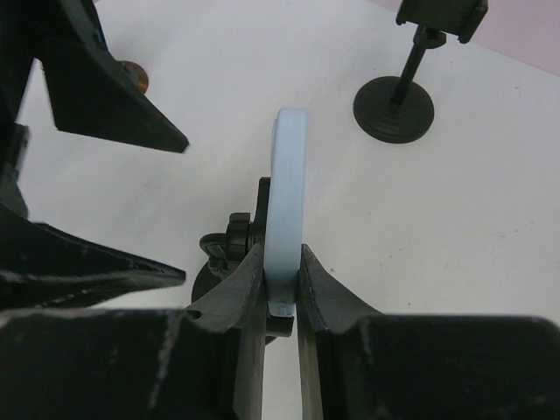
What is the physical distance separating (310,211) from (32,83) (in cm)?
46.2

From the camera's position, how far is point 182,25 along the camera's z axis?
1.842 feet

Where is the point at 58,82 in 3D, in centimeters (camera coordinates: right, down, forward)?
(-11.8, -6.8, 17.7)

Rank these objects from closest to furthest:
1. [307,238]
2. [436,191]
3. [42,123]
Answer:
1. [307,238]
2. [436,191]
3. [42,123]

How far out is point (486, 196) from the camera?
1.418 ft

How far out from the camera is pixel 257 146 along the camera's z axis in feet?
1.52

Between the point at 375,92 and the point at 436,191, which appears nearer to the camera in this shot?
the point at 436,191

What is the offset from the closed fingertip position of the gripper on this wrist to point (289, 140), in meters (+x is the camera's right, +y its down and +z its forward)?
(0.003, -0.044, -0.021)

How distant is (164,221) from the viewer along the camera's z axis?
417 millimetres

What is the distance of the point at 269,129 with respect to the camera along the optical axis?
0.47 metres

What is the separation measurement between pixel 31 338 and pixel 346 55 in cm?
57.7

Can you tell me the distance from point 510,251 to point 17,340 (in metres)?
0.47

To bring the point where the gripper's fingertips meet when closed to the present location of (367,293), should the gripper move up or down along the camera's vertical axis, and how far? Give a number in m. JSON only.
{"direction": "down", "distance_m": 0.074}

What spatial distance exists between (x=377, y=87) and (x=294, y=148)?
1.353ft

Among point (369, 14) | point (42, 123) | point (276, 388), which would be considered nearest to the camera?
point (276, 388)

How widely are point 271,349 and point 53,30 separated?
318 mm

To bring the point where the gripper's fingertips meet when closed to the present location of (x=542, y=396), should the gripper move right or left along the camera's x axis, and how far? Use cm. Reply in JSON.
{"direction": "right", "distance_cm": 2.4}

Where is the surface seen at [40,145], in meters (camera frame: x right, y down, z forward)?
(-0.333, -0.091, 0.463)

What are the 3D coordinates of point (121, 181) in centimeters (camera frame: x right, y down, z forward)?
(-21.0, -4.0, 44.0)

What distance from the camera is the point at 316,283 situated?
0.10m

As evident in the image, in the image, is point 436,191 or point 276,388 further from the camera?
point 436,191

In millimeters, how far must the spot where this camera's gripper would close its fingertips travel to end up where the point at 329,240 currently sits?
265

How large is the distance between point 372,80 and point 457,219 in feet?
0.75

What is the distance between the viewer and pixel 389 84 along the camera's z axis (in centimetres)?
48.7

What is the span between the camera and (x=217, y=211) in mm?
423

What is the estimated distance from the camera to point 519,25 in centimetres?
49.3

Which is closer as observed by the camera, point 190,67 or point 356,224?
point 356,224
